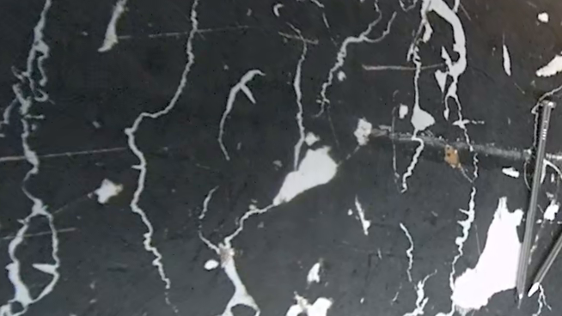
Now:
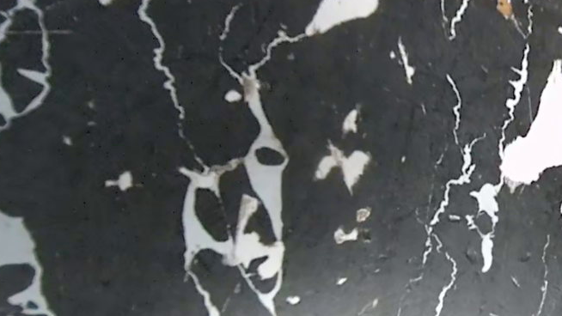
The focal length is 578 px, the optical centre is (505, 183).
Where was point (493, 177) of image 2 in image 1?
[445, 306]
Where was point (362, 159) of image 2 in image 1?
[325, 304]
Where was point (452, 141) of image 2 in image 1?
[406, 279]
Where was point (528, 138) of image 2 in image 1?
[477, 269]
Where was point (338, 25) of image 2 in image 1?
[301, 193]
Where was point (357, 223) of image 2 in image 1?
out of view
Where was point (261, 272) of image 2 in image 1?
out of view
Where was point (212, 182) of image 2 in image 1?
out of view
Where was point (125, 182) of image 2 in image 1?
out of view
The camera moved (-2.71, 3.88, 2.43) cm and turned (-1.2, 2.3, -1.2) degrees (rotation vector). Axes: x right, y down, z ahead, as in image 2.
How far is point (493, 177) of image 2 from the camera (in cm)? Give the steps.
Same point in image 1: (445, 306)
Lens distortion: small, but non-square pixels can throw off triangulation
Depth ≈ 18.5 cm
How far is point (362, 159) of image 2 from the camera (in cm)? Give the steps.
Same point in image 1: (325, 304)
Lens distortion: small, but non-square pixels can throw off triangulation
Depth ≈ 16.5 cm
